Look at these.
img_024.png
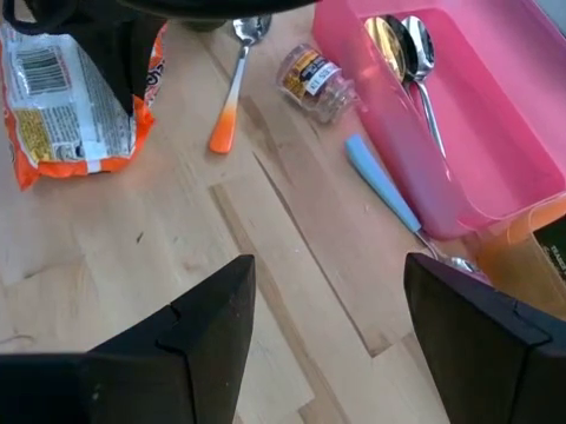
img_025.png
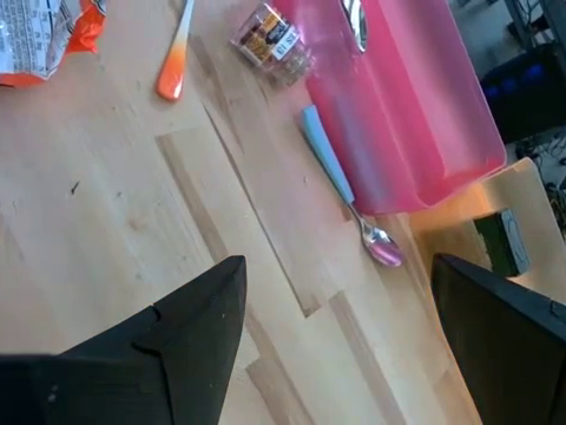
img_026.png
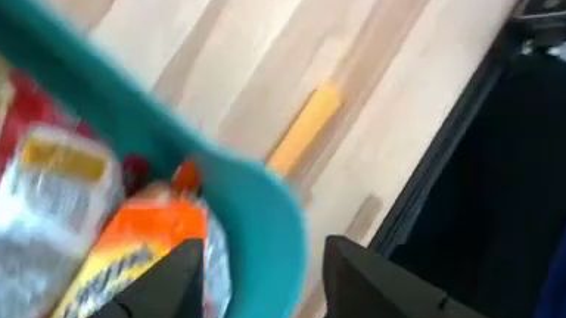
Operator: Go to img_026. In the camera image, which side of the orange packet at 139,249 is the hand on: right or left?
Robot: right
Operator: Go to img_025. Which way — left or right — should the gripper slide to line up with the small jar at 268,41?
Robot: left
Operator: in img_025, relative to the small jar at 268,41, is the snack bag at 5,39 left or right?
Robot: left
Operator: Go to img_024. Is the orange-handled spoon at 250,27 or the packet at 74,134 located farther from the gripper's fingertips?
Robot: orange-handled spoon
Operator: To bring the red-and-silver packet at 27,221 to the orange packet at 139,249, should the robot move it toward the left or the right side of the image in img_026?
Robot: right
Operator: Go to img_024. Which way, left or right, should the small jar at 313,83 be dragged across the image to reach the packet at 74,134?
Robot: left
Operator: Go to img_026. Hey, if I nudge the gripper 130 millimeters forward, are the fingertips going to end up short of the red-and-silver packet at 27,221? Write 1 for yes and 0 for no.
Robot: 0
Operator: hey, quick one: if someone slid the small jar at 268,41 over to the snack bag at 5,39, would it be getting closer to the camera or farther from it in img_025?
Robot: closer
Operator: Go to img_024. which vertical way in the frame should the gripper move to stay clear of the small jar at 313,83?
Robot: down
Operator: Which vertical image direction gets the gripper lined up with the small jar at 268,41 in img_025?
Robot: up
